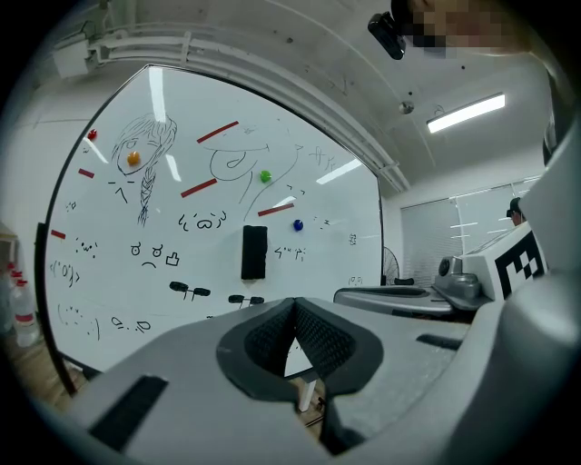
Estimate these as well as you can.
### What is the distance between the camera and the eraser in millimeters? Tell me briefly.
Depth: 270 mm.

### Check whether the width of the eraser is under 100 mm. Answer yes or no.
yes

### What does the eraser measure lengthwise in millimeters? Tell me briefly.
Looks like 108 mm.

